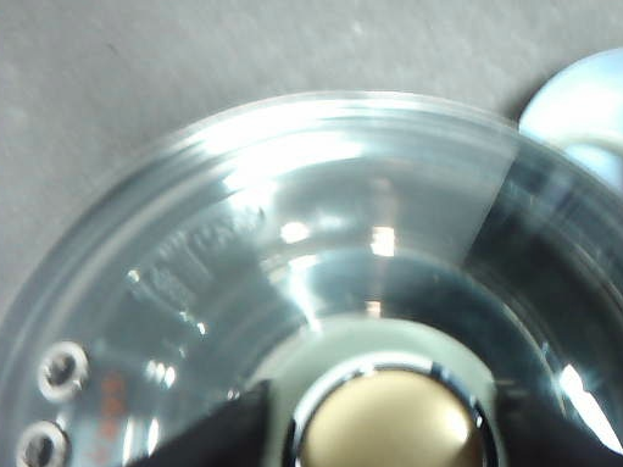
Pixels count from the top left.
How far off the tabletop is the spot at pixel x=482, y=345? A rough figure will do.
9 centimeters.
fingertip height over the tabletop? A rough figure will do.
18 centimeters.
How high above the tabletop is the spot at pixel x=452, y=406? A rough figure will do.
20 centimeters.
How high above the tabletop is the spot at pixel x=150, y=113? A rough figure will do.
0 centimeters.
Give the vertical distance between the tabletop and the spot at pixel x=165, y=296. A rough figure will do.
12 centimeters.
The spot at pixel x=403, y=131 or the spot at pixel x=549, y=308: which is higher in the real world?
The spot at pixel x=403, y=131.
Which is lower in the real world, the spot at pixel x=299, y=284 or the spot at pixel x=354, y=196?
The spot at pixel x=299, y=284.
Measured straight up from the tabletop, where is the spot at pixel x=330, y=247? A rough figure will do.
10 centimeters.
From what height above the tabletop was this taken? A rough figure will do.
32 centimeters.
